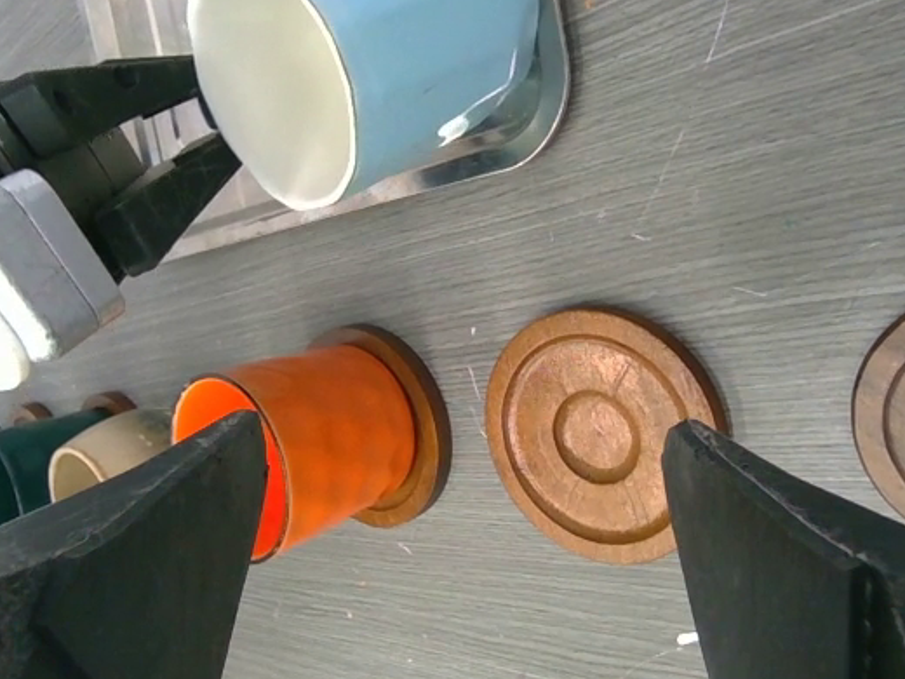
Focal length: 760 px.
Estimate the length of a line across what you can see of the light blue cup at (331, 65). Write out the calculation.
Actual size ≈ 12.5 cm
Edge pixels: (203, 91), (537, 24)
Apparent size = sqrt((537 - 203)^2 + (91 - 24)^2) = 341 px
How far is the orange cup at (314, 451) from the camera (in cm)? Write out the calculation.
Actual size ≈ 8.1 cm
Edge pixels: (274, 358), (344, 520)
Apparent size = sqrt((344 - 274)^2 + (520 - 358)^2) = 176 px
Distance from the camera = focal length * actual size / apparent size = 760 * 8.1 / 176 = 35.0 cm
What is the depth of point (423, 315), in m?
0.372
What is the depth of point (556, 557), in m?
0.351
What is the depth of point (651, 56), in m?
0.278
